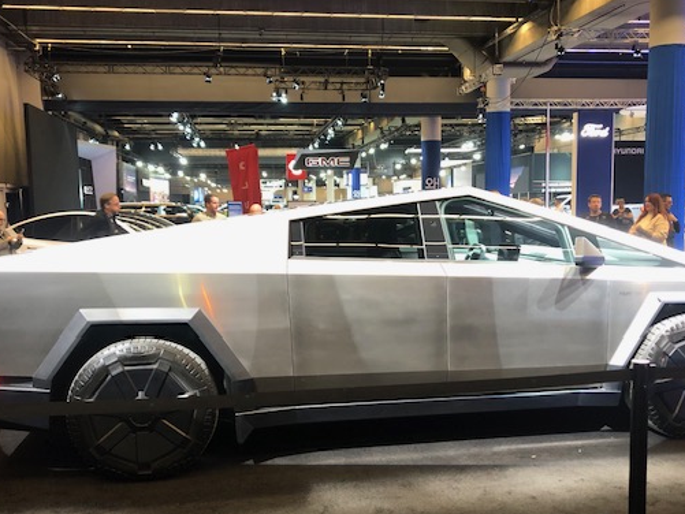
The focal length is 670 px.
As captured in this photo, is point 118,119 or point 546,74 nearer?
point 546,74

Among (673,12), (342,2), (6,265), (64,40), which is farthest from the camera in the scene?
(64,40)

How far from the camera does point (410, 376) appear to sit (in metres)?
3.61

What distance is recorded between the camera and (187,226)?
147 inches

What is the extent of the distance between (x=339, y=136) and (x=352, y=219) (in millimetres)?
36012

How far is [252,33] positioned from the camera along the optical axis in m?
16.7

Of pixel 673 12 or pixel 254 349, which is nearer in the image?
pixel 254 349

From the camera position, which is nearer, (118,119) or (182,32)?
(182,32)

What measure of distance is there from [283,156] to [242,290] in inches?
1676

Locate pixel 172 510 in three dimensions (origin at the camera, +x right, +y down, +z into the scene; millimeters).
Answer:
(-808, 1209, 3185)

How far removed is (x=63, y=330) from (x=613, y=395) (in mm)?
3004

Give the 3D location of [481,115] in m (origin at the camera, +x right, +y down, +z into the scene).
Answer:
(4.86, -4.92, 23.60)

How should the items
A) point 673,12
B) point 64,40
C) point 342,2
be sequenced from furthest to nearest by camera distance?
point 64,40
point 342,2
point 673,12

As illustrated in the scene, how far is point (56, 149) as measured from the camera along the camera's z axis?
61.1ft

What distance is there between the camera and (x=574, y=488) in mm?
3363

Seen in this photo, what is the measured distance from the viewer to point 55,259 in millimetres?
3426

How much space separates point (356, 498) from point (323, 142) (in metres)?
38.2

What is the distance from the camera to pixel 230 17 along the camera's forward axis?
1584 centimetres

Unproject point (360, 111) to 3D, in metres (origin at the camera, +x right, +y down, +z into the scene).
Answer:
(0.57, -4.59, 21.50)

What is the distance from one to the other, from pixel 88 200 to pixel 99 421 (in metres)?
23.0

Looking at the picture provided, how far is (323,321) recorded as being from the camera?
352 cm

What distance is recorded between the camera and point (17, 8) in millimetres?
14362

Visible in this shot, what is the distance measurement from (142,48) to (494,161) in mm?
10613
